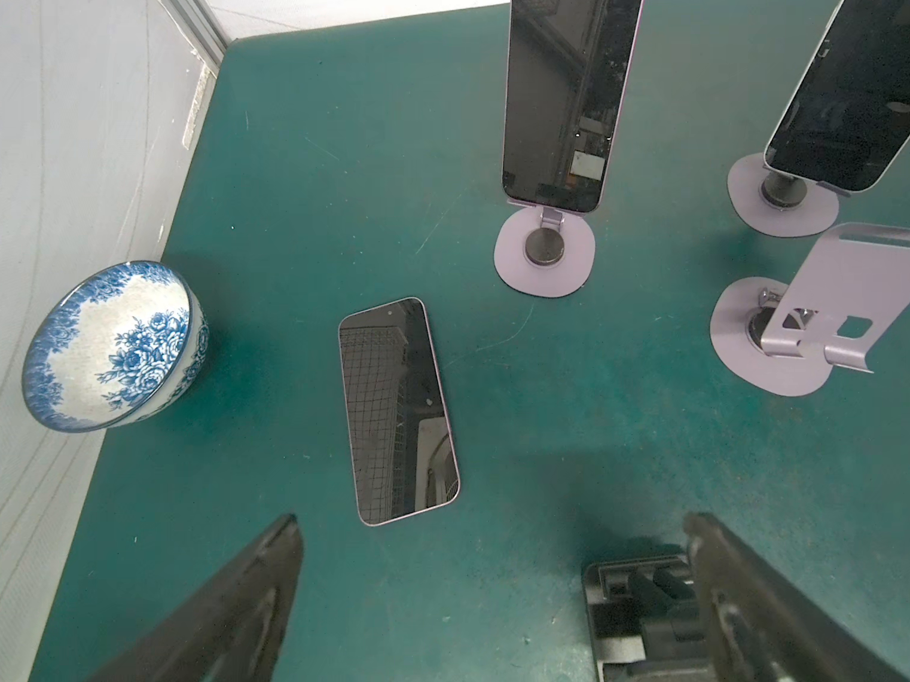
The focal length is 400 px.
gap fingertips the blue-and-white bowl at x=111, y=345	38 cm
the purple-edged phone z-depth	29 cm
end effector lateral offset to the purple-edged phone	Left 7 cm
